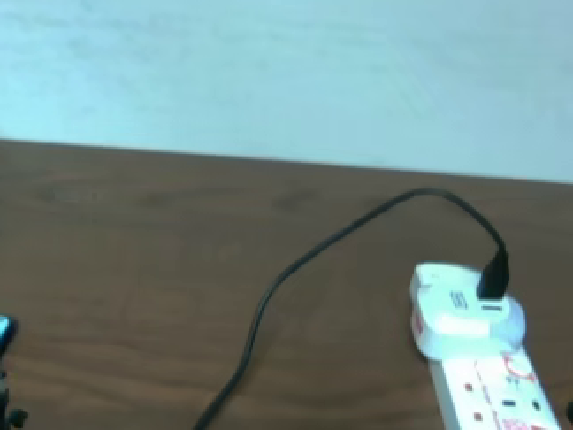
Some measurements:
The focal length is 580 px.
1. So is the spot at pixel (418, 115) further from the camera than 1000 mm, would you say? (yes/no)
No
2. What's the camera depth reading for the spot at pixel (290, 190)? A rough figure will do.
589 mm
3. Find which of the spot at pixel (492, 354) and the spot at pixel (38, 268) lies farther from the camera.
The spot at pixel (38, 268)
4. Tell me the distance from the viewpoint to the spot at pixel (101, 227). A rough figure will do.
513 mm
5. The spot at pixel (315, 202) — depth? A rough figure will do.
573 mm
